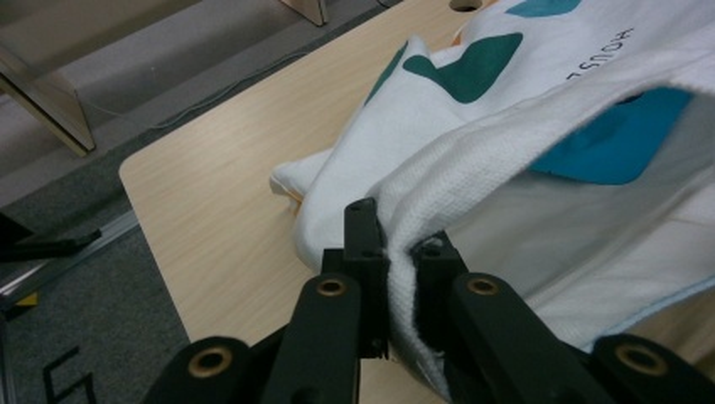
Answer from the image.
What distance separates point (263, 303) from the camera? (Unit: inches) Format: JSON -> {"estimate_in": 13.3}
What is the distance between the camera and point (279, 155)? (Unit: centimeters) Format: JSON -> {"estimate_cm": 43.8}
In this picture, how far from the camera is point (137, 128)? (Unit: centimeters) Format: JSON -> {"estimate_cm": 153.2}
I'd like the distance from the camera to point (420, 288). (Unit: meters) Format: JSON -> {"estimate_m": 0.082}
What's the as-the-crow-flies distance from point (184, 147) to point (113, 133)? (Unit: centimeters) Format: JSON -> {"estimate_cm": 135.9}
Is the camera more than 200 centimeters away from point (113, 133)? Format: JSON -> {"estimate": false}
